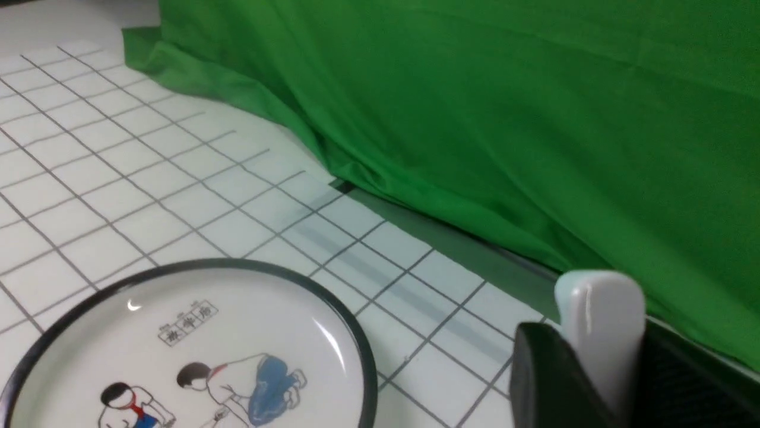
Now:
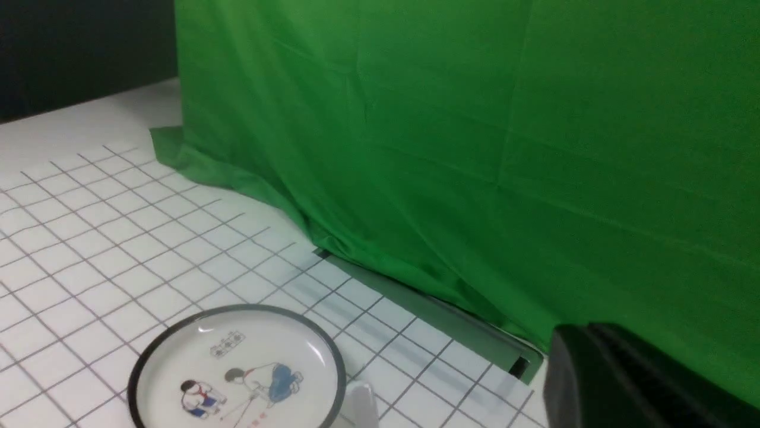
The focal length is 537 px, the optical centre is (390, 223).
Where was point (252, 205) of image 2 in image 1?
[247, 121]
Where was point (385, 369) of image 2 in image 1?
[440, 365]
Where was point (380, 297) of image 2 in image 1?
[428, 250]
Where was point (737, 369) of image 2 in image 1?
out of view
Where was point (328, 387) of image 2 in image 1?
[347, 400]
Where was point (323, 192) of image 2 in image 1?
[344, 99]
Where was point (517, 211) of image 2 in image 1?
[673, 104]
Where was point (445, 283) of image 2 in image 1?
[529, 230]
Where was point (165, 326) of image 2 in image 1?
[95, 289]
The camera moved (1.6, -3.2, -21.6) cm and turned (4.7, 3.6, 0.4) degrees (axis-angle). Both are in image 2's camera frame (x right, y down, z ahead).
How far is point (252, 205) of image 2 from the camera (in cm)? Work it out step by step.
Same point in image 1: (247, 121)
Lens distortion: small
Corrected for the turn = (247, 121) rotated by (-4.7, -3.6, -0.4) degrees = (212, 166)
Shift in x = 212 - 252 = -40 px
Pixels from centre = 212 - 390 = -178 px
Depth = (focal length · move right - pixels from centre · move ahead) / shift = (537 · 1.6 - (-178) · (-21.6)) / (-40) = (859.2 - 3844.8) / (-40) = -2985.6 / (-40) = 74.6 cm
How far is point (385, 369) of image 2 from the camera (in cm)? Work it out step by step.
Same point in image 1: (440, 365)
Lens distortion: small
Corrected for the turn = (440, 365) rotated by (-4.7, -3.6, -0.4) degrees = (408, 412)
Shift in y = 412 - 369 = 43 px
Pixels from centre = 412 - 223 = 189 px
Depth = (focal length · move down - pixels from centre · move ahead) / shift = (537 · (-3.2) - 189 · (-21.6)) / 43 = (-1718.4 - (-4082.4)) / 43 = 2364 / 43 = 55.0 cm
